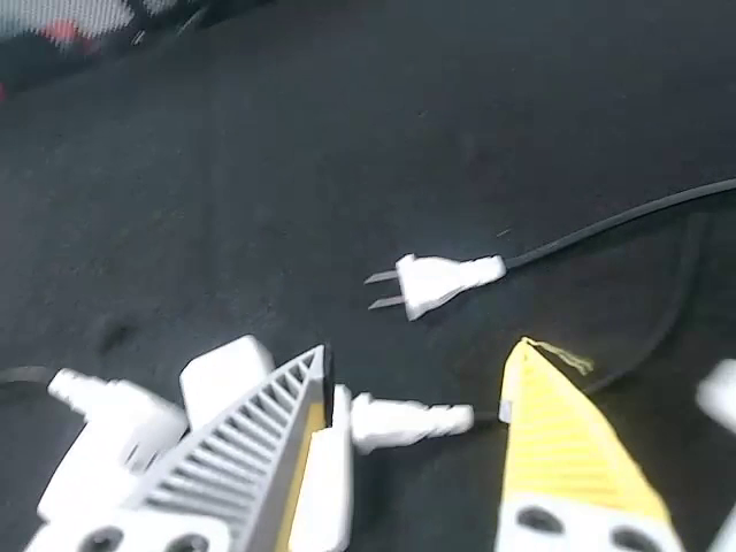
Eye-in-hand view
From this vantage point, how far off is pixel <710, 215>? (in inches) Roughly 8.2 in.
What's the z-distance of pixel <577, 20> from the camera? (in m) Roughly 0.289 m.
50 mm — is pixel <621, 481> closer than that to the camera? No.
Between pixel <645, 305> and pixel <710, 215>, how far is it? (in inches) Roughly 1.9 in.
